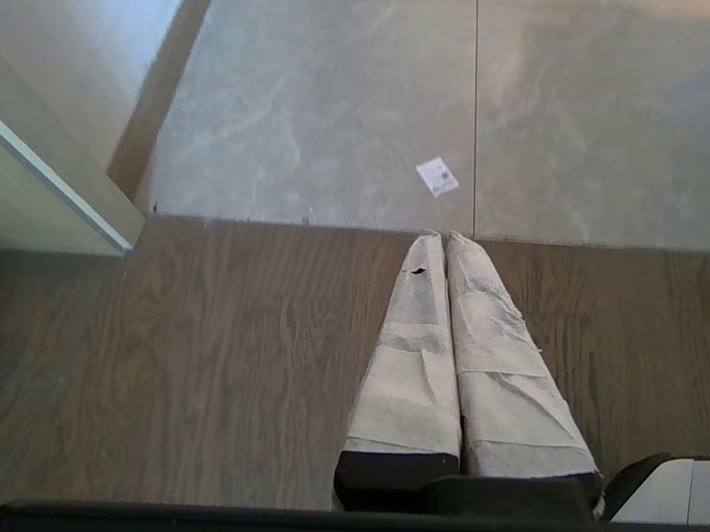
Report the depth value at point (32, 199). 70.1 cm
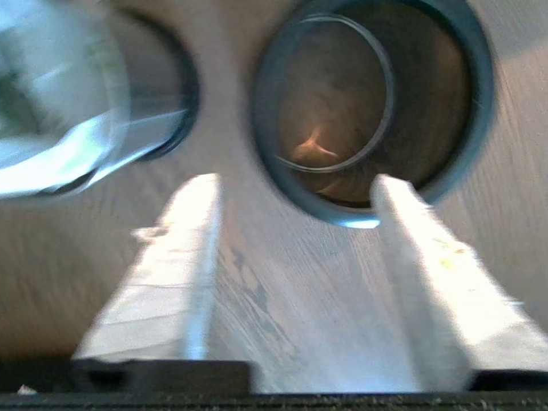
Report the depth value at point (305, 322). 73.9 cm
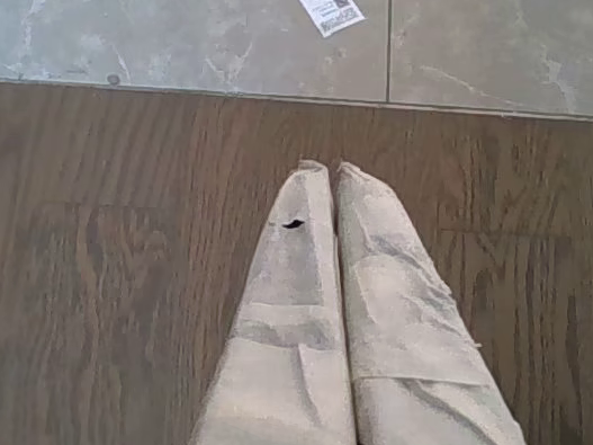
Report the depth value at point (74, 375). 65.9 cm
